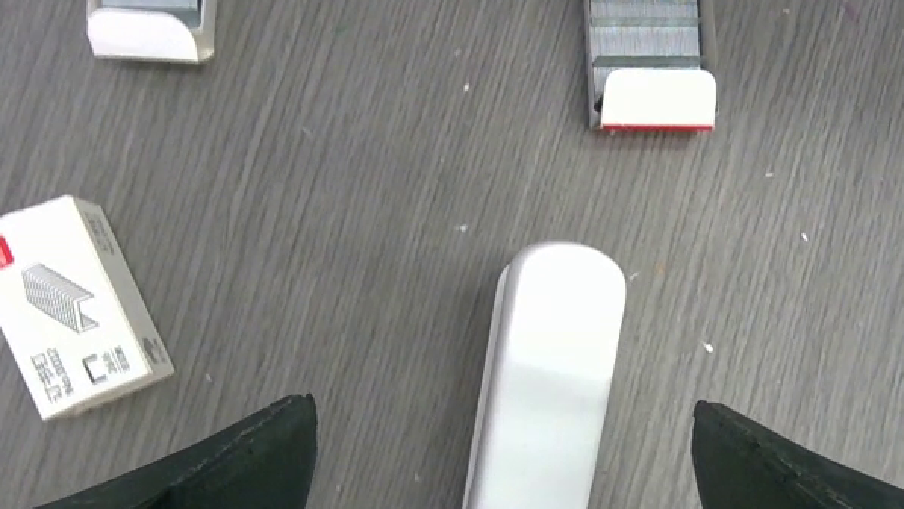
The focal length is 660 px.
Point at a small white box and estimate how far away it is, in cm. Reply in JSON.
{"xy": [44, 255], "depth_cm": 17.4}
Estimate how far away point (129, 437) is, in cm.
18.9
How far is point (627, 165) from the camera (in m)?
0.21
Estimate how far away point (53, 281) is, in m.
0.17
